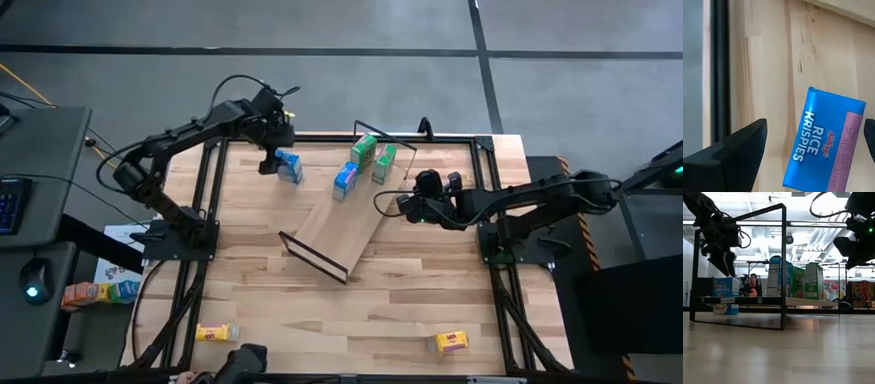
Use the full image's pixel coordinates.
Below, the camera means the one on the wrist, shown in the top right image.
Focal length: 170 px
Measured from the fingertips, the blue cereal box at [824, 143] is 1.2 cm away.
